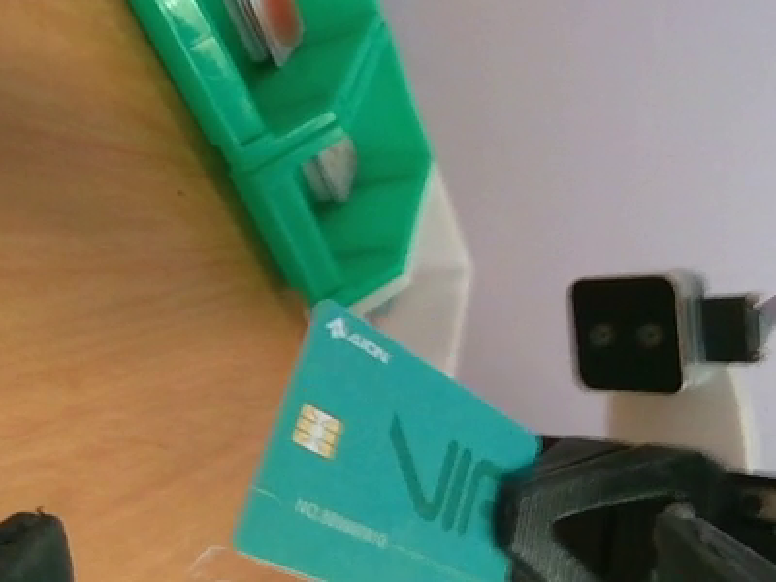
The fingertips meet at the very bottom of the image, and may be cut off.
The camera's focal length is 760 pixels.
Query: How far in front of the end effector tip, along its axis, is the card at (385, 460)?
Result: about 6.5cm
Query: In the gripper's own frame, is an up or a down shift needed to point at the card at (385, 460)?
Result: down
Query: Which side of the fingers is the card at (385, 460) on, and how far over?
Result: 0.6cm right
